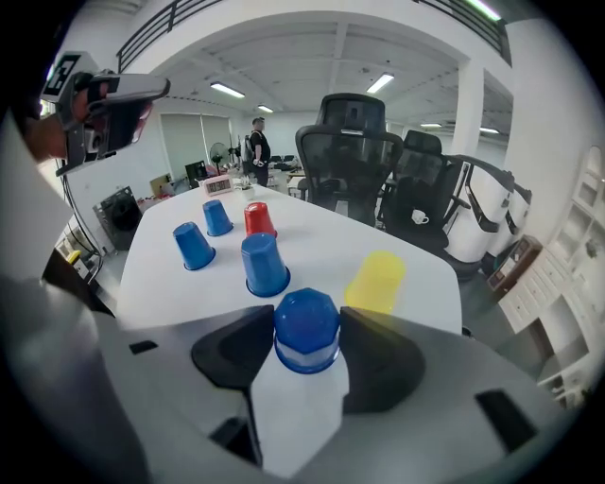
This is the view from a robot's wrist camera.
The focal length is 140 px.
[request] Guess how far the surface at (197, 167) is from the lens. Answer in meters.
[reply] 3.07 m
[request] Order the surface at (217, 119) and the surface at (388, 157) by distance to the camera: which is closest?
[reply] the surface at (388, 157)
[request] Would you say the surface at (198, 236) sits under 0.16 m away from the camera?
[reply] no
[request] distance camera the surface at (285, 168)
Answer in meters.
[reply] 5.60 m
